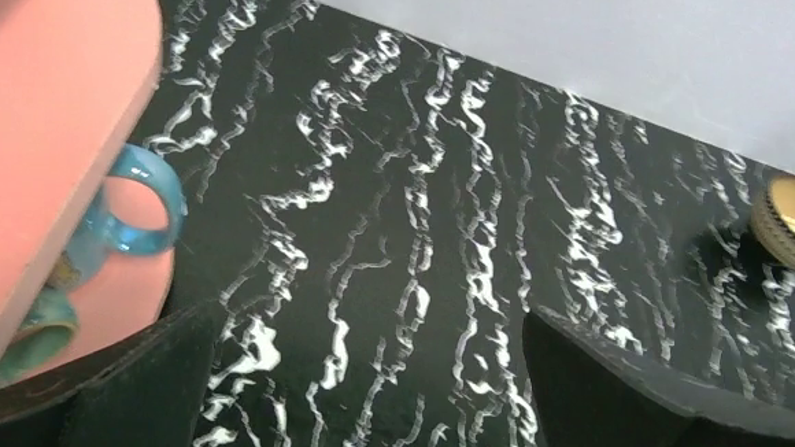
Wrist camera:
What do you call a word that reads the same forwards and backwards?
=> It is called a palindrome.
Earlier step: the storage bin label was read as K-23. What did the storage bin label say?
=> The storage bin label said K-23.
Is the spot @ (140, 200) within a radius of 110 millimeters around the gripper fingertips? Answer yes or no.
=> No.
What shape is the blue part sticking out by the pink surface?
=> It is a rounded loop, like a mug handle.
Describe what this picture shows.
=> A gripper's dark fingers are over a black surface with white marble-like veins, with a pink object holding blue and green pieces on the left and part of a tan, round item at the right edge.
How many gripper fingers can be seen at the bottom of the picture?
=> Two fingers.
